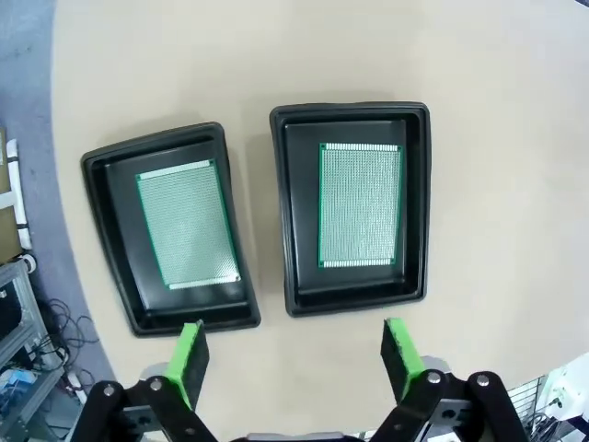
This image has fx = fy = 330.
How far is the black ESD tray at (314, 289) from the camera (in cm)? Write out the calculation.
Actual span: about 13.5 cm
Edge pixels: (280, 211), (429, 199)
Span in pixels = sqrt((429 - 280)^2 + (211 - 199)^2) = 149 px
Depth = focal length * actual span / span in pixels = 330 * 13.5 / 149 = 29.9 cm
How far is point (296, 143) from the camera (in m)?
0.292
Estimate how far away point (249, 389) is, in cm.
36.2
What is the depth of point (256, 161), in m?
0.295
